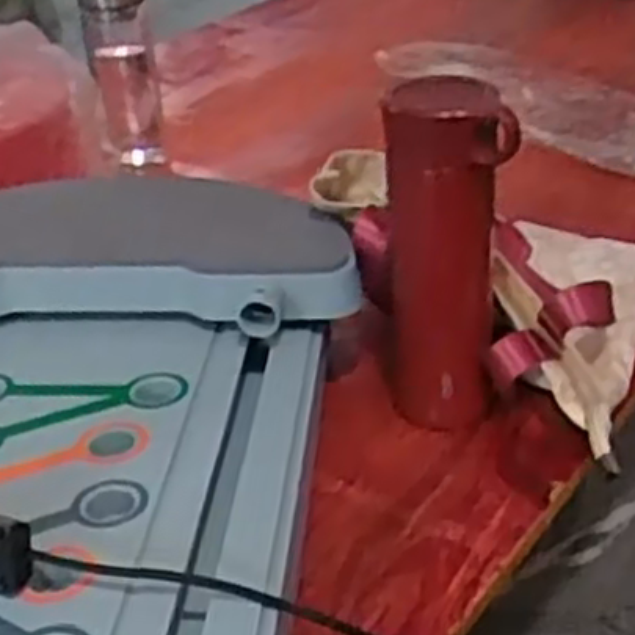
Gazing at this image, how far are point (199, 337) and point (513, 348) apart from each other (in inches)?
8.21

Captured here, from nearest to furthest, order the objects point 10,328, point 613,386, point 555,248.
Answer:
point 613,386, point 10,328, point 555,248

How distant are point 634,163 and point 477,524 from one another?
59.5 centimetres

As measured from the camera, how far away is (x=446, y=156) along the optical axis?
0.629 meters

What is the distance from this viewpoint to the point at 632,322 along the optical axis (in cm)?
76.0

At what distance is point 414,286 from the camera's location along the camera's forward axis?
2.308 feet

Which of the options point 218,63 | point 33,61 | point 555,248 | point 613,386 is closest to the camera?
point 613,386

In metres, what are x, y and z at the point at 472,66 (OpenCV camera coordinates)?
(0.207, -0.334, 1.455)

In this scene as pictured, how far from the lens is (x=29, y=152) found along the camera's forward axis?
3.232ft

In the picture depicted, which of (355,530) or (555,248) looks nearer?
(355,530)

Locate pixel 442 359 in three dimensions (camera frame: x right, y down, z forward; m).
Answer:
(0.082, 0.028, 0.703)

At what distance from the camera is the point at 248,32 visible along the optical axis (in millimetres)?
1873

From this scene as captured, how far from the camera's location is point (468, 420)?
0.715m

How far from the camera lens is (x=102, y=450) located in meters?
0.612

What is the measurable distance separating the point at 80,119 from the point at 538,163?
471 mm

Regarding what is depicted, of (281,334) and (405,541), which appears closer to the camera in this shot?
(405,541)

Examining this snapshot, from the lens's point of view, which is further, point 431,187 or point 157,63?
point 157,63

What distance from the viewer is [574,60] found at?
1466 mm

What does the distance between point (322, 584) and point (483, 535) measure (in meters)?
0.100

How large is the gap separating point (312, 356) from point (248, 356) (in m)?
0.046

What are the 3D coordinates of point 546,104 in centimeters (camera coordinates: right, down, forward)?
(27.2, -25.3, 128.8)

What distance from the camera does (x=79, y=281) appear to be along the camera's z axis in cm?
73.5

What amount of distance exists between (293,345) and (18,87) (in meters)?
0.470
